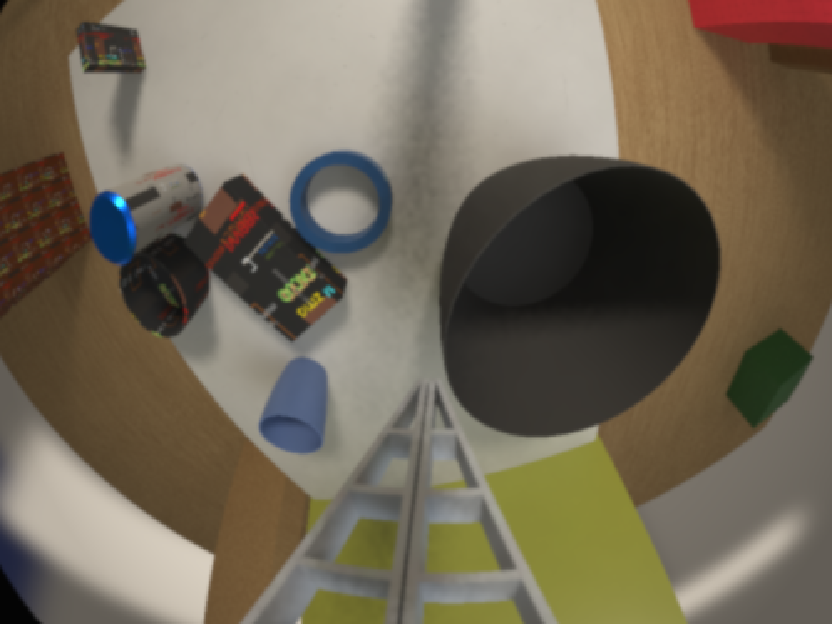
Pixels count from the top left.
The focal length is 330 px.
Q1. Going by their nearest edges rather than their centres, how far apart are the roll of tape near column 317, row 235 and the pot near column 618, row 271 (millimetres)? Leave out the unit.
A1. 57

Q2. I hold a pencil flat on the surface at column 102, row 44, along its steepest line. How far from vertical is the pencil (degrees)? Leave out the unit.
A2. 0

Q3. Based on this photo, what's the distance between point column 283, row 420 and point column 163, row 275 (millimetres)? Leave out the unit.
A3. 243

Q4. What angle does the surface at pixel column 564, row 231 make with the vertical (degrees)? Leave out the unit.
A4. 90

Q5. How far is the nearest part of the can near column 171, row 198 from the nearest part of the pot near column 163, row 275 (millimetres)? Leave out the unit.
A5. 17

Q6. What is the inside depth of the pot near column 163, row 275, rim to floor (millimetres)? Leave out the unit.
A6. 56

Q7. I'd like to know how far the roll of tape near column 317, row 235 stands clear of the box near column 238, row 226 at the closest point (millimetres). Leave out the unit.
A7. 10

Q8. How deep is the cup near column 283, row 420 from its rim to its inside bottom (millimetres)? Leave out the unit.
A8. 99

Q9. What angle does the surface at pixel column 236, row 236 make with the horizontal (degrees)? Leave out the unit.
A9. 0

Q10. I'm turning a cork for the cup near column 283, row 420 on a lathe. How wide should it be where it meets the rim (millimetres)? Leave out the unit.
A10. 74

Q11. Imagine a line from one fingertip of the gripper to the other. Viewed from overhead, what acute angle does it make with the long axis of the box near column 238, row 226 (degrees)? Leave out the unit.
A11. 54

